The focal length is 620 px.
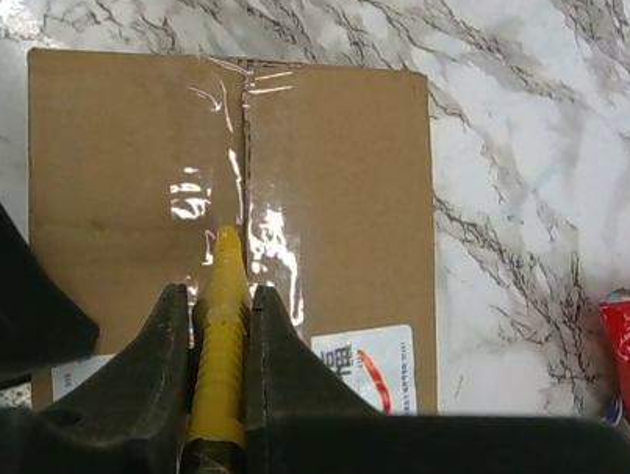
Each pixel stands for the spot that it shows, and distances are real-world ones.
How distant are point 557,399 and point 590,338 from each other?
0.04m

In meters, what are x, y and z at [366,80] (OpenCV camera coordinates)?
(0.019, -0.057, 0.226)

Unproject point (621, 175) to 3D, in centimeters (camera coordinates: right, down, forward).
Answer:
(18.5, -3.7, 39.0)

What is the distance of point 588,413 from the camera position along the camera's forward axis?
15.22 inches

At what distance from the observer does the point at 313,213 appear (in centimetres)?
22.0

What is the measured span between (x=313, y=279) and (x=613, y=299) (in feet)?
0.66

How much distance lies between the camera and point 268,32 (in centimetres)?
31.0

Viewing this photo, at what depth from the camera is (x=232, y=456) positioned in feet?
0.27

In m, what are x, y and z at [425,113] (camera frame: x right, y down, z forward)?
(0.041, -0.047, 0.236)

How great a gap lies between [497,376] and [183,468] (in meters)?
0.31

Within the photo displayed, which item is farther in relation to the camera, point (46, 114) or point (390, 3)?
point (390, 3)

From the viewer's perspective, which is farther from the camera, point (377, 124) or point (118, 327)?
point (377, 124)

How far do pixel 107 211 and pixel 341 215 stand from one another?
0.08 meters

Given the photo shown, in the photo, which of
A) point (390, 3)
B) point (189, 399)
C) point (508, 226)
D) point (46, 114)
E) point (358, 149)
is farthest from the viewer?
point (508, 226)

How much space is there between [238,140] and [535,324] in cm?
23.8

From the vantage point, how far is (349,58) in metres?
0.33

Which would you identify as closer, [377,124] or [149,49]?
[377,124]

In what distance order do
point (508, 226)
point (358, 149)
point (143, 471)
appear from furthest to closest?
point (508, 226)
point (358, 149)
point (143, 471)

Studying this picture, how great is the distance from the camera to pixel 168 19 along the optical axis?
292 millimetres

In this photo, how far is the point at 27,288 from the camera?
174mm

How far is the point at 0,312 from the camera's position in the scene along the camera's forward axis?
6.33 inches

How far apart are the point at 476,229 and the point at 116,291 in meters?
0.22

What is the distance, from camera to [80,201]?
0.631 ft
